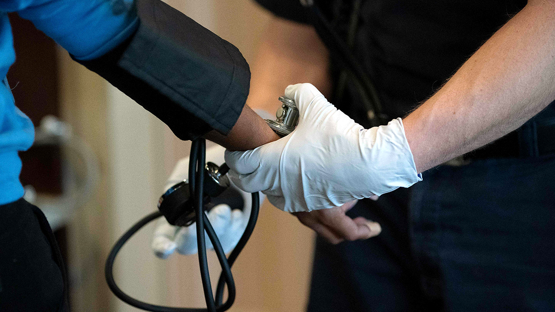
> Which is closer to where the photo was taken from, the belt loop at <528, 140> or the white latex glove at <325, 158>?
The white latex glove.
> In the real world, how wide is the white latex glove at <325, 158>?
10.9 centimetres.
> Next, the distance between the white latex glove at <325, 158> and the stethoscope chest piece at <285, 118>.
6.3 centimetres.
